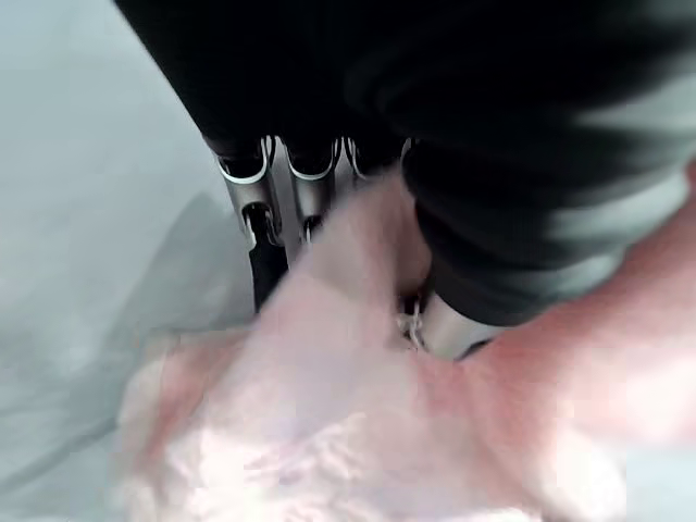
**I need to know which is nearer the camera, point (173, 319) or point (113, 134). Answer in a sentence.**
From the camera's viewpoint, the closer of point (173, 319) and point (113, 134) is point (113, 134).

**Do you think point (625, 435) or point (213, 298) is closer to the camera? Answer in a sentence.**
Looking at point (625, 435) and point (213, 298), the camera sits closer to point (625, 435).

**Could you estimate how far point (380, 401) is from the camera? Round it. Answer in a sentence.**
Looking through the camera, point (380, 401) is about 0.17m away.

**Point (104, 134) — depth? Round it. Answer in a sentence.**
From the lens, point (104, 134) is about 0.15m away.

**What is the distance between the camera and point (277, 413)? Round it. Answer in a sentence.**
The image puts point (277, 413) at a depth of 0.15m.

